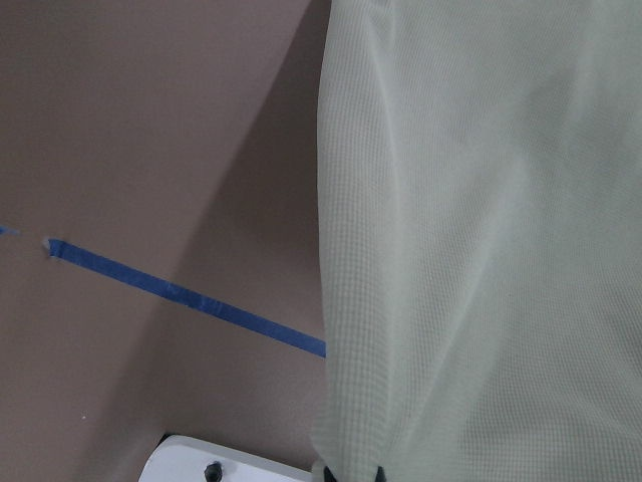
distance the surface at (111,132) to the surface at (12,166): 6 cm.
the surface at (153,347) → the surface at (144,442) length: 6 cm.
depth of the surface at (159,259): 29 cm.
